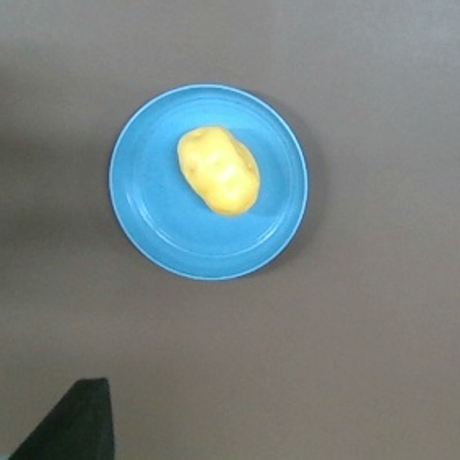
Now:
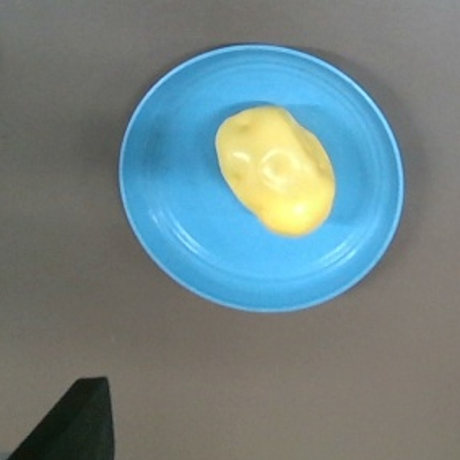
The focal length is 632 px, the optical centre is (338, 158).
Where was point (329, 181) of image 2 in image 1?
[255, 176]
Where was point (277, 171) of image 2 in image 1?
[218, 166]
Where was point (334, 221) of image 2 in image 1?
[261, 214]
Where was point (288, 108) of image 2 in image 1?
[229, 129]
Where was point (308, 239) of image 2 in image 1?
[241, 222]
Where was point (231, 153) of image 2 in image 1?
[187, 155]
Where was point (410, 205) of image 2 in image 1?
[315, 201]
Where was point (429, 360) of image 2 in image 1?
[335, 324]
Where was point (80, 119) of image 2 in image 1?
[83, 139]
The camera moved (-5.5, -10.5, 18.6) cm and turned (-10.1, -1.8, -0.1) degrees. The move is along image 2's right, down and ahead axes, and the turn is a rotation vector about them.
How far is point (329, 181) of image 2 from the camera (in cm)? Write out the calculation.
Match in image 1: (255, 176)
Lens distortion: small
Without the rotation = (255, 176) rotated by (10.1, 1.8, 0.1) degrees = (274, 64)
Disparity in y = 64 - 181 = -117 px
Pixels from centre = 64 - 158 = -94 px
Depth = (focal length × move down - pixels from centre × move ahead) / disparity = (632 × (-10.5) - (-94) × 18.6) / (-117) = (-6636 - (-1748.4)) / (-117) = -4887.6 / (-117) = 41.8 cm
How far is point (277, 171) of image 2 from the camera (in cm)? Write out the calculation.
Match in image 1: (218, 166)
Lens distortion: small
Without the rotation = (218, 166) rotated by (10.1, 1.8, 0.1) degrees = (237, 54)
Disparity in y = 54 - 171 = -117 px
Pixels from centre = 54 - 158 = -104 px
Depth = (focal length × move down - pixels from centre × move ahead) / disparity = (632 × (-10.5) - (-104) × 18.6) / (-117) = (-6636 - (-1934.4)) / (-117) = -4701.6 / (-117) = 40.2 cm
